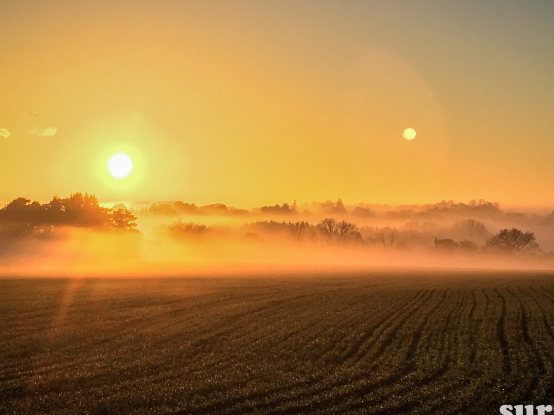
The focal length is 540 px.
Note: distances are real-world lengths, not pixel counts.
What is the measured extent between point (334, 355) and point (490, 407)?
8772 mm

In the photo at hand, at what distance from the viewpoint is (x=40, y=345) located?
27094 millimetres

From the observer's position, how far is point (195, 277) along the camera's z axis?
262 feet

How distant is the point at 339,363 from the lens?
23523mm

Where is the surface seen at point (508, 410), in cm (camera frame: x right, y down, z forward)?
(722, 636, 1710)

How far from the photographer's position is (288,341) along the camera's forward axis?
2856cm

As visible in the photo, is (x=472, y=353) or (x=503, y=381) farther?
(x=472, y=353)

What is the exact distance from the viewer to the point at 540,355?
81.2 feet

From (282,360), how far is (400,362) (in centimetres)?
513

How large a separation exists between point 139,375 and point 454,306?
30373 mm

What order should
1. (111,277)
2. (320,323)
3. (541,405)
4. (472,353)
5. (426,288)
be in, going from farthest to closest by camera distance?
(111,277), (426,288), (320,323), (472,353), (541,405)

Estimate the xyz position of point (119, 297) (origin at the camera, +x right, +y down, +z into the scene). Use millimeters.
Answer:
(-14369, 8198, 49112)

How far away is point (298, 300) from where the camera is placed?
47.7 m

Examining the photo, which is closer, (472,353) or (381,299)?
(472,353)

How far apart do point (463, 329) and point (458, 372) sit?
11.5 meters

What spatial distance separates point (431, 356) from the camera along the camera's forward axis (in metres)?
24.7

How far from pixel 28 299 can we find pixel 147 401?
32.9 meters

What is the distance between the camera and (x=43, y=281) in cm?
6538

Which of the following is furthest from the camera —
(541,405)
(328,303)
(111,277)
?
(111,277)

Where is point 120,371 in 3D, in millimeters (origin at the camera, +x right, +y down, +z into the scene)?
(-6363, 6668, 21999)

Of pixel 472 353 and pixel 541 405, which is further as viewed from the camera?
pixel 472 353

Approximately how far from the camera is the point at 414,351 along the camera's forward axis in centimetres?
2596

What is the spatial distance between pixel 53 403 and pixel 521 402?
50.3ft
